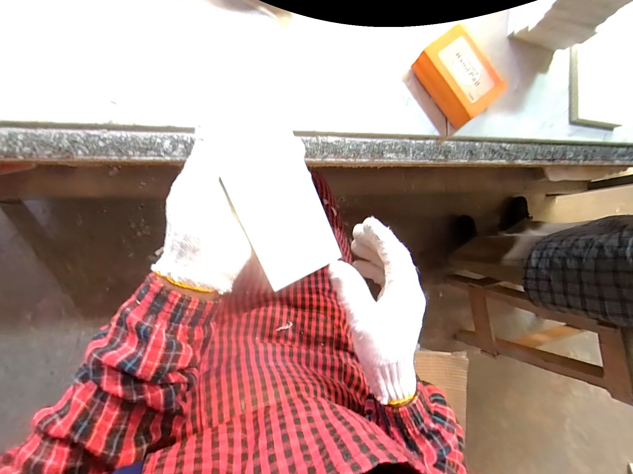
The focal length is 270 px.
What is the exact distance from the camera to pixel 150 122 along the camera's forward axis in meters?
0.265

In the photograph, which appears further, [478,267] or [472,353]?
[472,353]

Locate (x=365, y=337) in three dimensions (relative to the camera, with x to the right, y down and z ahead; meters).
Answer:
(0.042, 0.087, 0.233)

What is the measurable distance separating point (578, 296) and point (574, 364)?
1.072ft

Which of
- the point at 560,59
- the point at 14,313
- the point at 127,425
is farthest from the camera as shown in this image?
the point at 14,313

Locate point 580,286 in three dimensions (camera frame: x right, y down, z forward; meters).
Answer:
(0.640, 0.121, 0.655)

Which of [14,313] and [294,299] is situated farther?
[14,313]

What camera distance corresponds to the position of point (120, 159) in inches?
10.82

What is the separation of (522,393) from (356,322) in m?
1.553

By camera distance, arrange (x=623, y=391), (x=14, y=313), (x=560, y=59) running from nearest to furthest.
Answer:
(x=560, y=59) < (x=623, y=391) < (x=14, y=313)

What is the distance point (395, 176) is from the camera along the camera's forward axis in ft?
3.530

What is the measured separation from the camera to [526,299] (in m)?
0.778

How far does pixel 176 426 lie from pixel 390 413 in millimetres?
195

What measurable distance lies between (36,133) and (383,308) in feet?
1.178

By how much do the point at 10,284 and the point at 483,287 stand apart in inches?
67.14

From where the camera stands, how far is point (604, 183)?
135.1 cm

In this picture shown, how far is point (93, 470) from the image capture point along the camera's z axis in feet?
0.627

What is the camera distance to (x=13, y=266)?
3.077ft

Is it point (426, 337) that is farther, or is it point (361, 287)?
point (426, 337)

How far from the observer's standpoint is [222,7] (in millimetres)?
278

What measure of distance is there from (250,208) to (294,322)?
202 mm

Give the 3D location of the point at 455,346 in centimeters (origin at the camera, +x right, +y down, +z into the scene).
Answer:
(62.9, 49.5, 122.4)

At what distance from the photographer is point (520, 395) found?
50.24 inches
